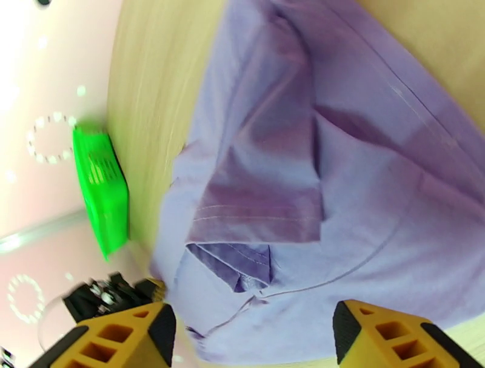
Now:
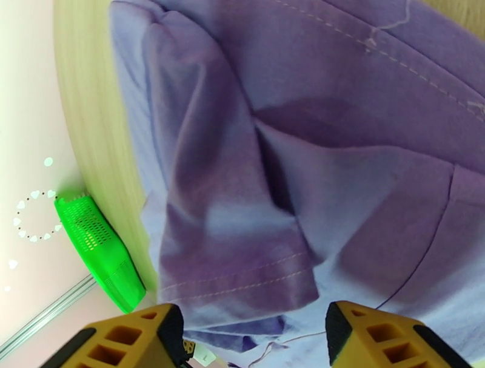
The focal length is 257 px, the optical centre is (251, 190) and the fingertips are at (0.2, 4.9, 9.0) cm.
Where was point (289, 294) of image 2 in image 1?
[301, 231]
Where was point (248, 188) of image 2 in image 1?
[300, 150]
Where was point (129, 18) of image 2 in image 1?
[251, 9]
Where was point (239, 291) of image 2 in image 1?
[268, 219]
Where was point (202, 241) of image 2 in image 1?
[247, 180]
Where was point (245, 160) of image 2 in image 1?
[301, 132]
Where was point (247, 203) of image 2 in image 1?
[296, 160]
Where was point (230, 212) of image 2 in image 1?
[281, 162]
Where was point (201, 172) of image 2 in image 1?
[269, 132]
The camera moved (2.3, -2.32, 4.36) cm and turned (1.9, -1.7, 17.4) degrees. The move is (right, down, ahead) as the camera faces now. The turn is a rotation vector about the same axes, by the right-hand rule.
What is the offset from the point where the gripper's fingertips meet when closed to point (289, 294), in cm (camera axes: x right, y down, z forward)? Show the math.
In image 1: (301, 231)
Lens distortion: too large to triangulate
Depth by eye ≈ 9.3 cm
Right of the camera ≈ 1.5 cm
Down from the camera ≈ 4.1 cm
Offset = (right, down, depth) - fingertips = (1.5, 4.1, 9.3) - (0.2, 4.9, 9.0) = (1.3, -0.8, 0.3) cm
Would closing now pinch that exact spot? maybe
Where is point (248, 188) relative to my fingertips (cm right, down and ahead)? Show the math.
In image 1: (300, 150)
Lens distortion: small
Corrected for the turn = (300, 150) rotated by (-1.9, 1.7, -17.4) degrees = (295, 144)
Disparity in x = 295 - 248 = 47 px
Pixels from centre = 295 - 251 = 44 px
Depth = (focal length · move right - pixels from centre · move ahead) / disparity = (257 · 2.3 - 44 · 4.36) / 47 = (591.1 - 191.84) / 47 = 399.26 / 47 = 8.5 cm
Right of the camera = (x - centre x) · depth / focal length = (248 - 251) · 8.5 / 257 = -0.1 cm
Down from the camera = (y - centre y) · depth / focal length = (188 - 190) · 8.5 / 257 = -0.1 cm
Offset = (right, down, depth) - fingertips = (-0.1, -0.1, 8.5) - (0.2, 4.9, 9.0) = (-0.3, -5.0, -0.5) cm
Would closing now pinch that exact spot? no
